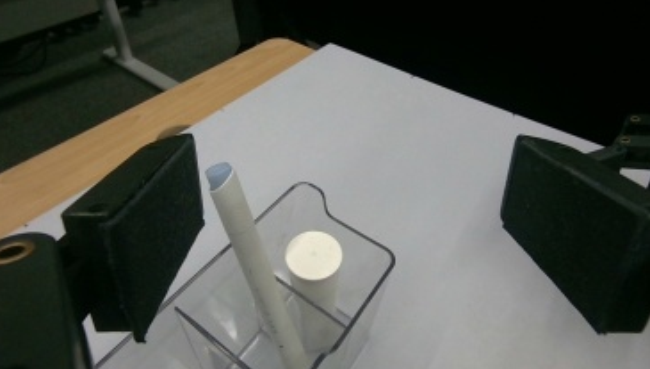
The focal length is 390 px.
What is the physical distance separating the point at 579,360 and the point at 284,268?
196 mm

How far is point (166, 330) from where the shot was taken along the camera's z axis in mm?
153

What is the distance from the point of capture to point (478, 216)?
323mm

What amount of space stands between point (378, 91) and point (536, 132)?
6.93 inches

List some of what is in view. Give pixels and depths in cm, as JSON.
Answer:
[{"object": "short white cylinder", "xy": [314, 268], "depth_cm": 18.2}, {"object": "thin white pen", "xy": [250, 261], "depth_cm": 16.4}]

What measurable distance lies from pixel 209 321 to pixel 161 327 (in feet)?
0.073

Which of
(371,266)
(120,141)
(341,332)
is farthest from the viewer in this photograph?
(120,141)

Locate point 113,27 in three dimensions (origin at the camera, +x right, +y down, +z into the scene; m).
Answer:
(-0.878, -0.650, 1.572)

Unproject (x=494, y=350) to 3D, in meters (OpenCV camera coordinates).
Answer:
(0.107, 0.105, 0.246)

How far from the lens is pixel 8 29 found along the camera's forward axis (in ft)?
4.377

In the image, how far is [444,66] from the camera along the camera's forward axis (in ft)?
2.655

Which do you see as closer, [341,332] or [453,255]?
[341,332]

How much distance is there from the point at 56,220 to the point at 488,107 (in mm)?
432

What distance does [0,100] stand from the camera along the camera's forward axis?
1.540 m

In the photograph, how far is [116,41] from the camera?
1613 millimetres

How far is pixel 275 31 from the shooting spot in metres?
1.343

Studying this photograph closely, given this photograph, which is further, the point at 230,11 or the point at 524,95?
the point at 230,11

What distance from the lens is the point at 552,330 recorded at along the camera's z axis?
0.843 feet
